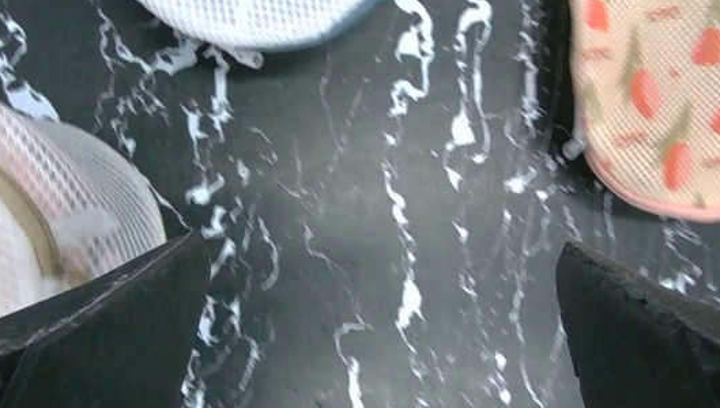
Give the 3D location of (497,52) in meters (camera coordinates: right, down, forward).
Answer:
(0.087, -0.095, 0.362)

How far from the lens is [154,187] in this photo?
13.12 inches

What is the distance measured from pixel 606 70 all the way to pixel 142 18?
0.867ft

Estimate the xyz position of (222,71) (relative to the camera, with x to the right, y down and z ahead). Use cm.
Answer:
(-7.9, -7.6, 33.9)

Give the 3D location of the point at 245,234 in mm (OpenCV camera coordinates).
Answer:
(-65, 17, 341)

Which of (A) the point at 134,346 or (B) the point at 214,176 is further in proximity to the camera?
(B) the point at 214,176

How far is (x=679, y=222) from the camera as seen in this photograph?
0.381m

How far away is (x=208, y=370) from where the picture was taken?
0.338 meters

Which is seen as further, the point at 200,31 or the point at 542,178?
the point at 542,178

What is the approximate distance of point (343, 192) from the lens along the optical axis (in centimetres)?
34.9

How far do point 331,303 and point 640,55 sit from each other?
23.3 centimetres

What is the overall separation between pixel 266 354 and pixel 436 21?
223 millimetres

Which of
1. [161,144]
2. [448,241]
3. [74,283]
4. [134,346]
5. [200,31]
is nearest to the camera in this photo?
[134,346]

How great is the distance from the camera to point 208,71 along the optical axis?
338 mm

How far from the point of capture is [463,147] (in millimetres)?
359

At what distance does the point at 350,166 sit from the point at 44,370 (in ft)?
0.895

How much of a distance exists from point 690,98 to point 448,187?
153 millimetres

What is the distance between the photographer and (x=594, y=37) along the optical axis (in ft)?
1.061

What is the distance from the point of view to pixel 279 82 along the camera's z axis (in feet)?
1.127

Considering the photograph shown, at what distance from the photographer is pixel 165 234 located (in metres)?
0.334

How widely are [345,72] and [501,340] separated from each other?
18.9 cm

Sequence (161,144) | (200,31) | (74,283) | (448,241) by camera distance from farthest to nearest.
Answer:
1. (448,241)
2. (161,144)
3. (200,31)
4. (74,283)

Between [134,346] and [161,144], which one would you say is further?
[161,144]
